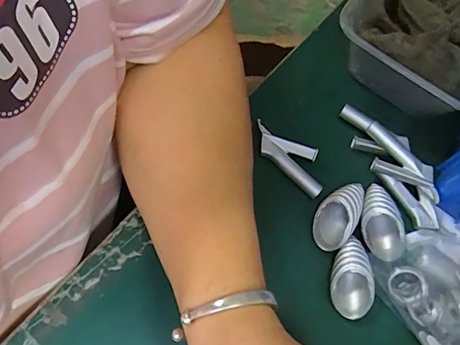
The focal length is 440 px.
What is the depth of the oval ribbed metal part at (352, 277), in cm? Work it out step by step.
Opposite edges: (352, 235), (352, 320)
Actual size ≈ 5.2 cm
Apparent size = 320 - 235 = 85 px
Depth = focal length × actual size / apparent size = 440 × 5.2 / 85 = 26.9 cm
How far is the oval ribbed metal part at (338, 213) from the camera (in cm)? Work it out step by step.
Opposite edges: (358, 183), (324, 251)
Actual size ≈ 4.9 cm
Apparent size = √((358 - 324)² + (251 - 183)²) = 76 px
Depth = focal length × actual size / apparent size = 440 × 4.9 / 76 = 28.4 cm
